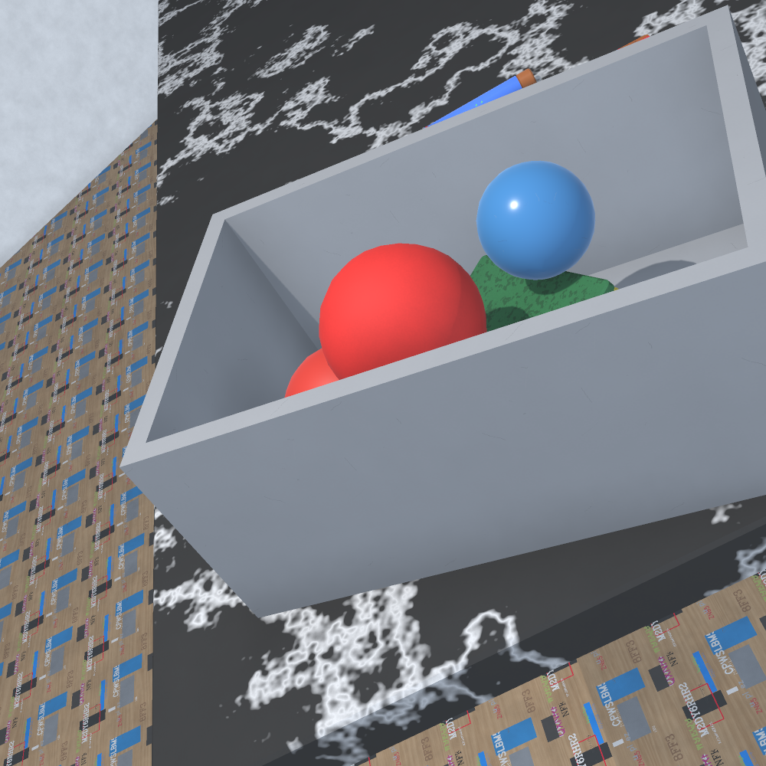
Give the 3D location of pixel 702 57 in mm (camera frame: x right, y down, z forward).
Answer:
(155, -158, 584)

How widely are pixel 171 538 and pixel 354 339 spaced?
0.739 ft

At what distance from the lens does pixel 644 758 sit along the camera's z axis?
152.0 cm

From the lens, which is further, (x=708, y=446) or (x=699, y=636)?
(x=699, y=636)

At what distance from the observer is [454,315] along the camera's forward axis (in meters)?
0.538

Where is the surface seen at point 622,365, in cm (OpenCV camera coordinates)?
(9.4, -0.7, 47.5)

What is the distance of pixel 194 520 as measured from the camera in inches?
22.38

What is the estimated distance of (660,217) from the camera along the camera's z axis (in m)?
0.649

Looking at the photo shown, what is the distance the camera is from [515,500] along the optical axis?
53.5 cm

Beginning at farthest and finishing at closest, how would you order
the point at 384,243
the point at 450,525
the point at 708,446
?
the point at 384,243 > the point at 450,525 > the point at 708,446

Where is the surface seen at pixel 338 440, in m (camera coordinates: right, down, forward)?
(-0.019, 0.025, 0.521)

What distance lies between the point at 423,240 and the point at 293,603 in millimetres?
215

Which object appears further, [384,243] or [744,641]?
[744,641]

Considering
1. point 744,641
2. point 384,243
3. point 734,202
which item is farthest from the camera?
point 744,641

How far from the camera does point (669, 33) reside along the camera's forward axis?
58.5 centimetres

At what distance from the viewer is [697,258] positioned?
0.644 metres

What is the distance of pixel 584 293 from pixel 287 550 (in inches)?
7.31

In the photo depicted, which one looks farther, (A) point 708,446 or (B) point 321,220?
(B) point 321,220

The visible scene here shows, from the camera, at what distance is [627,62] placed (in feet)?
1.936

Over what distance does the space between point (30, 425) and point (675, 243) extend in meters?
2.527

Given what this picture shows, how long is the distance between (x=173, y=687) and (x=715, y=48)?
0.406m

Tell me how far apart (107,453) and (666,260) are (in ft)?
7.167

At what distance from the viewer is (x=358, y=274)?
54.5 cm
